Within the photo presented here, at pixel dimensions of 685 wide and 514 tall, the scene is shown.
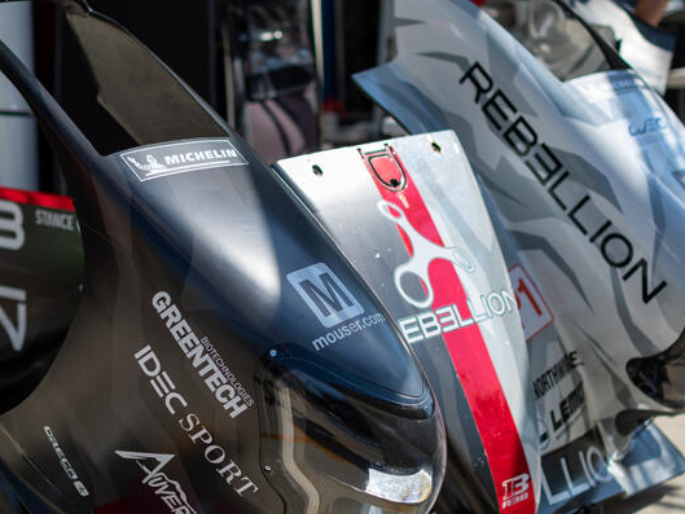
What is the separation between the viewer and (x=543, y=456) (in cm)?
359

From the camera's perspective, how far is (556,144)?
391cm

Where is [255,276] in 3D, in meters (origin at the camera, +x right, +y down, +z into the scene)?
(-0.18, 0.04, 2.85)

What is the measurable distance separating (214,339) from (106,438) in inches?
15.4

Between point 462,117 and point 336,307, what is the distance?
1.30 metres

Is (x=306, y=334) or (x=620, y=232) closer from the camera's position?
(x=306, y=334)

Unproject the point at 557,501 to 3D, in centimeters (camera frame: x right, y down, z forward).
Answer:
(57, 65, 358)

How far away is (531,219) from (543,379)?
1.78ft

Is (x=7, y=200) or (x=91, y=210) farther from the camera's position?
(x=7, y=200)

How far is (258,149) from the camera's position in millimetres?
6818

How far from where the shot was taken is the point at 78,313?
301 cm

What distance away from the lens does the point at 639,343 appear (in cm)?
377

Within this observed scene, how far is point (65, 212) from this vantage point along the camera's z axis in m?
3.78

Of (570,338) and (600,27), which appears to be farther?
(600,27)

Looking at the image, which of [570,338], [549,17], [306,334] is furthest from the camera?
[549,17]

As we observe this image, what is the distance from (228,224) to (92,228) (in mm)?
301

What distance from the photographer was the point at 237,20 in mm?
6838

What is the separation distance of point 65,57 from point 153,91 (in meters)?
3.78

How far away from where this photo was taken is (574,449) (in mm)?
3719

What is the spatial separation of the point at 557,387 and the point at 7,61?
1675 millimetres

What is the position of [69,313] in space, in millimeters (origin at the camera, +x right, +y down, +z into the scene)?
(-791, 164, 3847)

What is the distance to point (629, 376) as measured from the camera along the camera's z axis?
380 cm

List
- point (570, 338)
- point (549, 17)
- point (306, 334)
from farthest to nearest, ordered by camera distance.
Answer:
point (549, 17) > point (570, 338) > point (306, 334)
